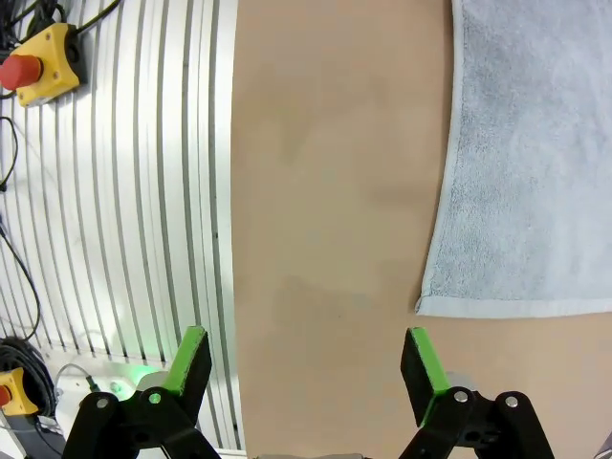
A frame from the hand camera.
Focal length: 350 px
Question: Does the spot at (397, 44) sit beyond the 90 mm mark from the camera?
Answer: yes

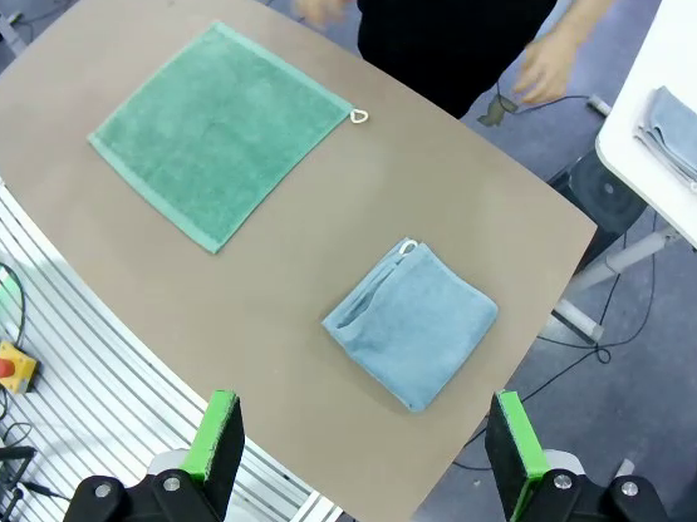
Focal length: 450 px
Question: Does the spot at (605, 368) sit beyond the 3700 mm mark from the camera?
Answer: no

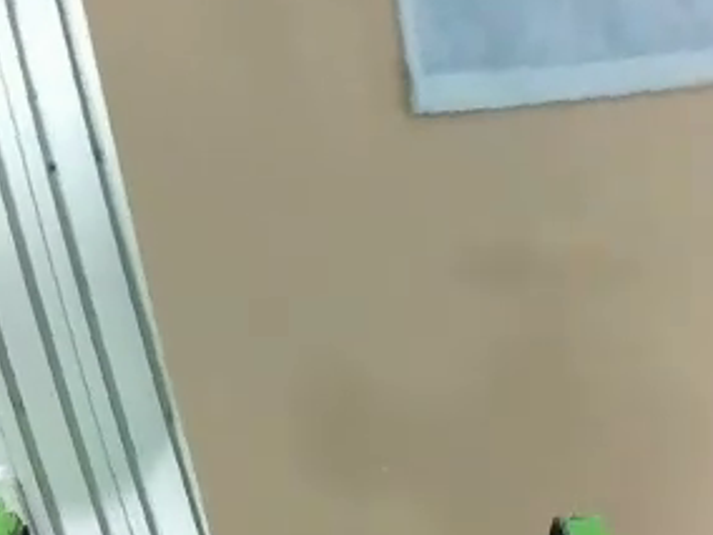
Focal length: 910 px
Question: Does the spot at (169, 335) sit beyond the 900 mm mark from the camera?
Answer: no

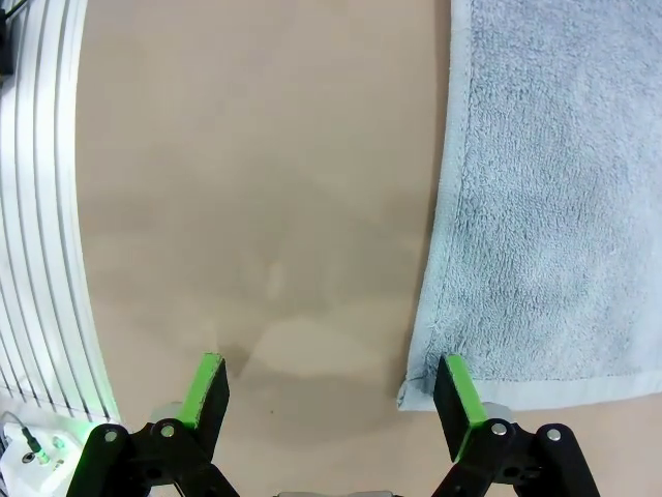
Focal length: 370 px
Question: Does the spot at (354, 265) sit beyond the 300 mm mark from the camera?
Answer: no

